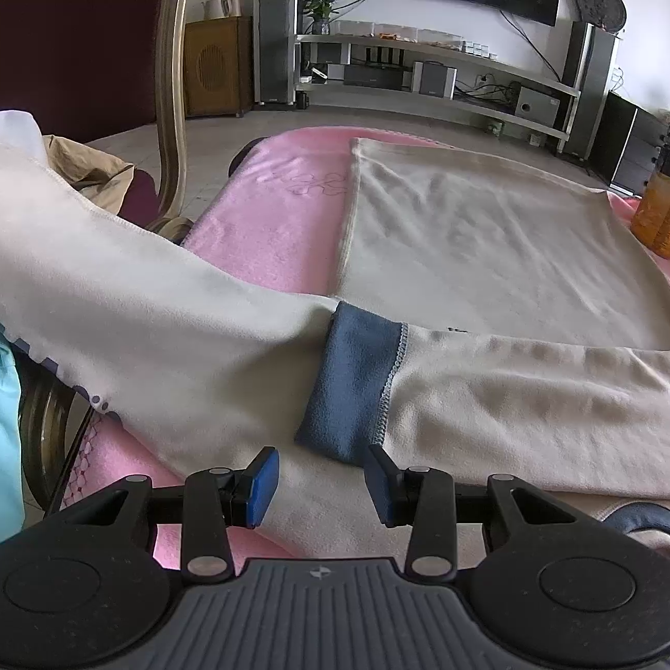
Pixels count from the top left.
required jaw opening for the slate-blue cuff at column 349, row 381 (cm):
3.9
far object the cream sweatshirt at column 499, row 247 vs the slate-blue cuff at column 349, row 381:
cream sweatshirt
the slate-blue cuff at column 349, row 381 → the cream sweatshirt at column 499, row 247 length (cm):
23.4
